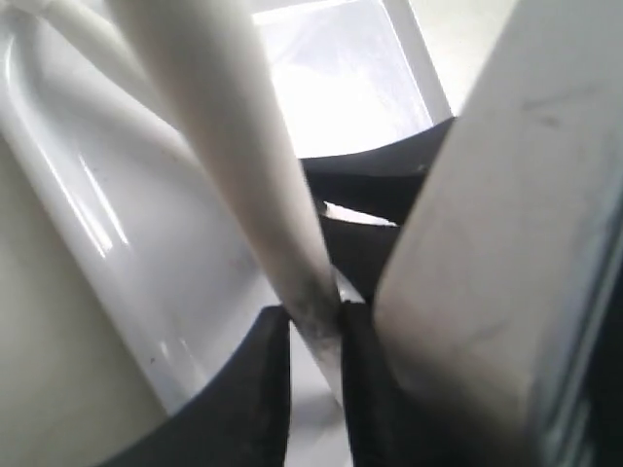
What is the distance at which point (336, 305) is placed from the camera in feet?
0.364

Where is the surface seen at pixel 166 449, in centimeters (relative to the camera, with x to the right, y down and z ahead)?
(-1.8, 3.0, 6.2)

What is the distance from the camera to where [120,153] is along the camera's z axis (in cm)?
15.5

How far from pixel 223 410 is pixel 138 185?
0.103 m

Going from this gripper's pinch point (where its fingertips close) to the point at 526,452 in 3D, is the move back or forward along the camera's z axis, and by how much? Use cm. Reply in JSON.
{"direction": "back", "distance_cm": 5.7}

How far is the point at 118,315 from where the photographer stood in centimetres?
14.2

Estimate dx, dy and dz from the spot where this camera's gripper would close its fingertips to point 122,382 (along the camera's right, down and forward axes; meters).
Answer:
(-0.057, 0.019, 0.023)

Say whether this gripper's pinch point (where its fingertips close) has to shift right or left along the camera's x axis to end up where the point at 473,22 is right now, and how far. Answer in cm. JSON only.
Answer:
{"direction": "right", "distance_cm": 14.6}

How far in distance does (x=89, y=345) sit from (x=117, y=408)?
2.0 centimetres

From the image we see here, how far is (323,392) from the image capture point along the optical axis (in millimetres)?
202

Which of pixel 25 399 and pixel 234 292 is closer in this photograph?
pixel 25 399

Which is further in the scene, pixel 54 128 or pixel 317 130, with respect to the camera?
pixel 317 130

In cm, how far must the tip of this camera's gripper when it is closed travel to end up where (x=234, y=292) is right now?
6.5

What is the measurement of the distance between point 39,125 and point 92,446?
0.091 metres

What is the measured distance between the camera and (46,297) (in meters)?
0.133

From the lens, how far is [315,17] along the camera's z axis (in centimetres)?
25.2

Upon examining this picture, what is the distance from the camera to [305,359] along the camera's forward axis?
197 millimetres

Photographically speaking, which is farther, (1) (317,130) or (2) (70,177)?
(1) (317,130)

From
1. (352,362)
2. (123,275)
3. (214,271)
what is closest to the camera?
(352,362)

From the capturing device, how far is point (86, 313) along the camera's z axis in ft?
0.456

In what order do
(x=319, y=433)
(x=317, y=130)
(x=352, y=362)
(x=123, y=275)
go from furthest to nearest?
(x=317, y=130)
(x=319, y=433)
(x=123, y=275)
(x=352, y=362)

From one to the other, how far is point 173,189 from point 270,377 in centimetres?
10.0

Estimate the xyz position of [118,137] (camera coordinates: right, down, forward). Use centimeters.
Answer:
(-6.2, -2.4, 15.6)

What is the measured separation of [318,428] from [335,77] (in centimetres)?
17.1

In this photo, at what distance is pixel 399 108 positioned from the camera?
0.301 m

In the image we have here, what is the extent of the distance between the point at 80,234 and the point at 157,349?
42 mm

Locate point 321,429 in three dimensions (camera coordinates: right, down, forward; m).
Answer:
(0.005, 0.089, 0.197)
